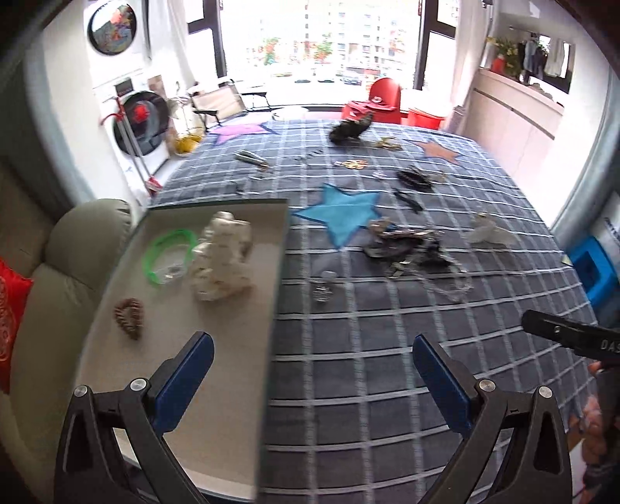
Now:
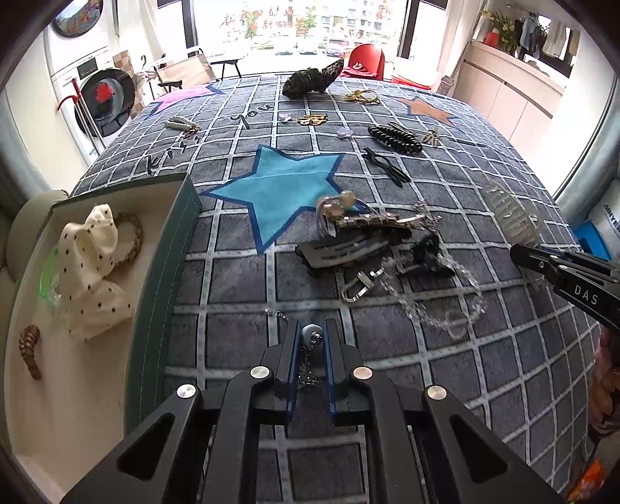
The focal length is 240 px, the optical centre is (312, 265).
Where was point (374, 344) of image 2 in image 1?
[407, 300]
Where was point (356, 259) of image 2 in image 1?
[394, 255]
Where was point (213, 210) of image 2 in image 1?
[299, 225]
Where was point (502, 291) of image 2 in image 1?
[486, 277]
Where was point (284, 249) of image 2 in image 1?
[352, 249]
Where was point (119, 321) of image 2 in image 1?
[244, 287]
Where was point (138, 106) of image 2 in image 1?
[172, 130]
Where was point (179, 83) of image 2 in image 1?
[214, 113]
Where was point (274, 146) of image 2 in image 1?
[333, 184]
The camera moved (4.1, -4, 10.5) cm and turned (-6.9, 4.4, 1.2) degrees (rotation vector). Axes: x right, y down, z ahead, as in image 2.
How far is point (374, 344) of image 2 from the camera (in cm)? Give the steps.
In image 1: (407, 300)
Lens distortion: small
Without the rotation = (407, 300) rotated by (6.9, -4.4, -1.2) degrees = (386, 269)
Parallax in y = 269 - 344 = -75 px
Pixels from centre = 269 - 265 = 4 px
Depth = (focal length * move down - pixels from centre * move ahead) / parallax = (240 * (-4) - 4 * 10.5) / (-75) = (-960 - 42) / (-75) = -1002 / (-75) = 13.4 cm
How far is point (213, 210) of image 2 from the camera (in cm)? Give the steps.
In image 1: (299, 225)
Lens distortion: too large to triangulate
Estimated depth ≈ 17.4 cm
